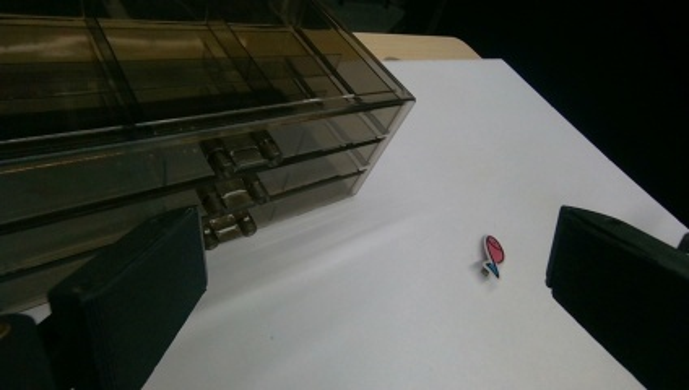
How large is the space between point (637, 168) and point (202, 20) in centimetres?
114.2

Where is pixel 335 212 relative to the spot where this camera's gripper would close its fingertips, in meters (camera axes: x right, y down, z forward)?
(-0.017, 0.006, 0.173)

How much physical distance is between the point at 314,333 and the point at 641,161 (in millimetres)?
1109

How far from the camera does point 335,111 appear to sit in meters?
0.189

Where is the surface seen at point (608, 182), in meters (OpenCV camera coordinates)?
(0.377, -0.018, 0.499)

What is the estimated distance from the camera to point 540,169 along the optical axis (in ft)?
1.472

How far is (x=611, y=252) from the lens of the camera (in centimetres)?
7.0

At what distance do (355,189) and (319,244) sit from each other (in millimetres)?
59

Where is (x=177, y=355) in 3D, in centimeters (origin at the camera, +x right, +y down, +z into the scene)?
(-9.0, 8.6, 18.9)

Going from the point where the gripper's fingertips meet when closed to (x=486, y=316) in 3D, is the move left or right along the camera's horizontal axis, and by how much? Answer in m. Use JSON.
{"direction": "right", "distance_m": 0.104}

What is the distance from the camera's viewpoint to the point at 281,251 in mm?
248

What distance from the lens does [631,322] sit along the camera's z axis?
67 mm

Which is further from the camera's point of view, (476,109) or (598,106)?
(598,106)

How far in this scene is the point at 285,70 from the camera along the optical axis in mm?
308

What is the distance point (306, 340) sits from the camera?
0.218 m

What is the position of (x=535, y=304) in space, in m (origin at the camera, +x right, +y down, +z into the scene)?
(0.167, 0.096, 0.308)

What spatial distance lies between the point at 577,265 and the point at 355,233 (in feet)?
0.687

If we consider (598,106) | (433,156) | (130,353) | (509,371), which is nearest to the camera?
(130,353)

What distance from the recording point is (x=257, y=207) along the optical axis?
22.5 cm

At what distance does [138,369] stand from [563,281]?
9.1 cm

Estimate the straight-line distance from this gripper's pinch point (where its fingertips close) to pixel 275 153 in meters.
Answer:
0.080

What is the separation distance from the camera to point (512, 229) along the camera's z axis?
1.171ft

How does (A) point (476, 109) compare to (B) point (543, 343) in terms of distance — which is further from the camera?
(A) point (476, 109)

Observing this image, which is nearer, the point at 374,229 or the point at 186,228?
the point at 186,228

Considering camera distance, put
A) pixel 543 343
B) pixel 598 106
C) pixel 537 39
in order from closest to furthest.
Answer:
pixel 543 343 → pixel 598 106 → pixel 537 39

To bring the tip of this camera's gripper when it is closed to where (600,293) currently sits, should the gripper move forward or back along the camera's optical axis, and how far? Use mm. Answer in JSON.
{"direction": "back", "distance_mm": 41}

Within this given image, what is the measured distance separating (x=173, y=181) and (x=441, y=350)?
0.678 feet
